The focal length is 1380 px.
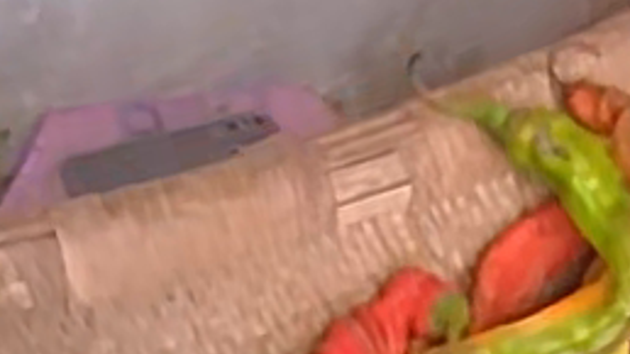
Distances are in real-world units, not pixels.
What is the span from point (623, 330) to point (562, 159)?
6.8cm

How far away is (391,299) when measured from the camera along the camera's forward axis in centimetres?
54.7

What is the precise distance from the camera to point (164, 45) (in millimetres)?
1000

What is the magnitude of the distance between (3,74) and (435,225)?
45.1 centimetres

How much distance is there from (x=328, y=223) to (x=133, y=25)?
1.515ft

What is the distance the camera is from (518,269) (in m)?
0.564

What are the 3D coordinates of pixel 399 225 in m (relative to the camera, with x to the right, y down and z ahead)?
(0.034, 0.020, 0.566)

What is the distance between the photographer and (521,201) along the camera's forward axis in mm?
583

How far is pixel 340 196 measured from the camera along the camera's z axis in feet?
1.806

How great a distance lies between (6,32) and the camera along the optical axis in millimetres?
910

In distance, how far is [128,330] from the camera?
53.0cm

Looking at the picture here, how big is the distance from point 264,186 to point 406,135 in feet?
0.200

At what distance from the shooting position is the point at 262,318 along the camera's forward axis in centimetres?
54.4

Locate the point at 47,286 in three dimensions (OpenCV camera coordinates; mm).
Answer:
(-101, 42, 517)

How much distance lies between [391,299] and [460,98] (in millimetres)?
87

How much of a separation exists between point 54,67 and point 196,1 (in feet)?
0.386

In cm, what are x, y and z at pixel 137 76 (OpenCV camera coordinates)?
(-12.8, -7.3, 99.6)

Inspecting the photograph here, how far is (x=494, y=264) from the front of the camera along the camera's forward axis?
56.0 cm
